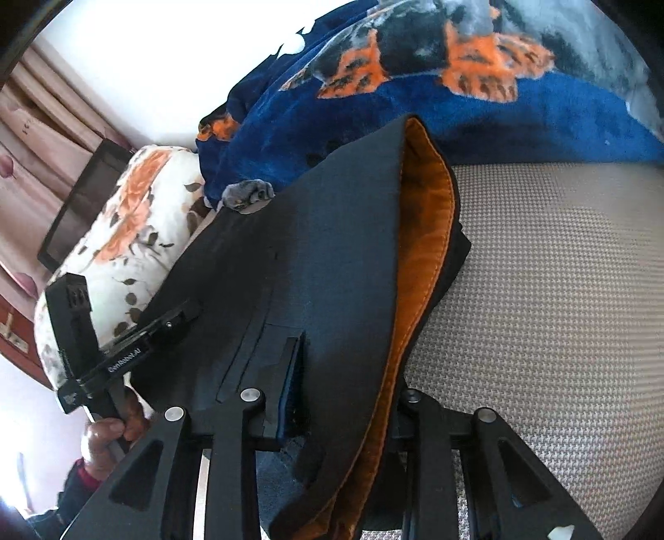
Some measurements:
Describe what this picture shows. A black gripper is around a dark piece of fabric with an orange inner side, with a grey textured surface, a plush blue blanket, a floral pillow, pink curtains and a person's hand also in view.
Let me check the distance from the point at (x=437, y=185) to the point @ (x=324, y=249). Use a full sentence. From the point at (x=437, y=185) to the point @ (x=324, y=249) it is 5.9 cm.
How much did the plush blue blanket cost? The photo can't show that.
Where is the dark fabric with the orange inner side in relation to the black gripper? The dark fabric is between the gripper's jaws.
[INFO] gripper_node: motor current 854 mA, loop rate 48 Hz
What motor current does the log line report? The log line reports a motor current of 854 mA.
How much distance lies between the point at (x=506, y=379) and the point at (x=408, y=329), point to point? Use a full sentence. The point at (x=506, y=379) and the point at (x=408, y=329) sit about 5.5 cm from each other.
